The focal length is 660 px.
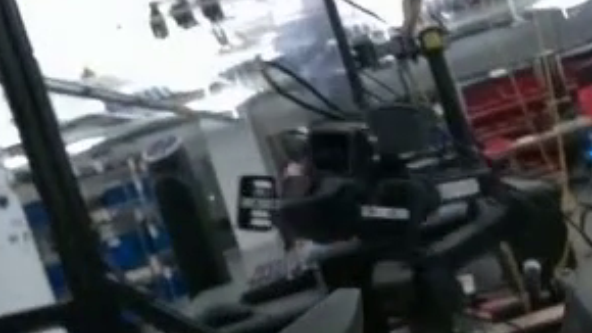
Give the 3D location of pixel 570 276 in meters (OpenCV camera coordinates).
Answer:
(0.380, 0.152, 0.862)

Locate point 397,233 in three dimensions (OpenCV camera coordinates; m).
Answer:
(0.101, 0.066, 0.640)

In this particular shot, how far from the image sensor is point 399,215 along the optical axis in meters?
0.628

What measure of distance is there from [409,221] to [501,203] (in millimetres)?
293

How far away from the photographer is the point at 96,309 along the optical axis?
29.01 inches

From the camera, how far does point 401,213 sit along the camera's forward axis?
24.76 inches

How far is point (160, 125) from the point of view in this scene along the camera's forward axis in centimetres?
458.4

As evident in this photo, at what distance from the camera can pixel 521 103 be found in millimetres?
4075

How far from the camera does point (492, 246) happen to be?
32.98 inches

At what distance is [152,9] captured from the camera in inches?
185.91

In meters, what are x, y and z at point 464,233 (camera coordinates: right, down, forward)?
(0.213, 0.085, 0.809)

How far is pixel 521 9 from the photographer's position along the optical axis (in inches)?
172.08

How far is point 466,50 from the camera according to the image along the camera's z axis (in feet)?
14.443
